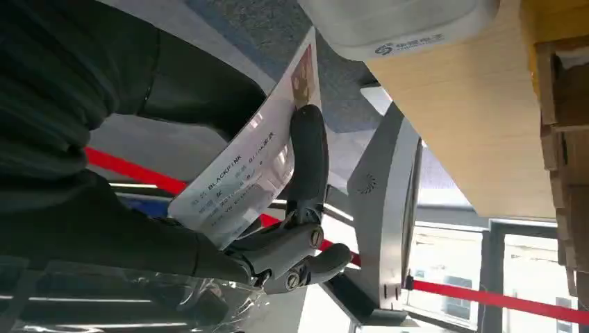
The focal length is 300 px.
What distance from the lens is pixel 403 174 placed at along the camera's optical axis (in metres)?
1.302

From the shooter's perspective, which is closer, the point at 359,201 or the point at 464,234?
the point at 359,201

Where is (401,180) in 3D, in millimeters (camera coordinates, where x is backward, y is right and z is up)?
(-1294, 457, -52)

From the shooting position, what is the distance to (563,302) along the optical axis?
2363 mm

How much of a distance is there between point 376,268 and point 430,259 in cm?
227.9

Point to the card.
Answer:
(243,174)

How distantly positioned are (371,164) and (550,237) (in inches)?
93.54

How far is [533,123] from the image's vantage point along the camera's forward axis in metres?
0.251

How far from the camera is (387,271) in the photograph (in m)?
1.142

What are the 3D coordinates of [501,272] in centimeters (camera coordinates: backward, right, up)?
(-267.3, 185.8, -94.0)

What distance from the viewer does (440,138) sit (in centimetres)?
30.4

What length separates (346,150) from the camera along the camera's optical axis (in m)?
2.206

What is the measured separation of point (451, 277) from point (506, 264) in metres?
0.485

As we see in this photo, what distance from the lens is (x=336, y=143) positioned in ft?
7.050

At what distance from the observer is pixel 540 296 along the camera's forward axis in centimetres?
245.3

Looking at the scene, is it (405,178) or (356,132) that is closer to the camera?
(405,178)

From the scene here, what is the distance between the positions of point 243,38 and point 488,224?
9.072 ft

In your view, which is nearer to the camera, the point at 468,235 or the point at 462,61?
the point at 462,61
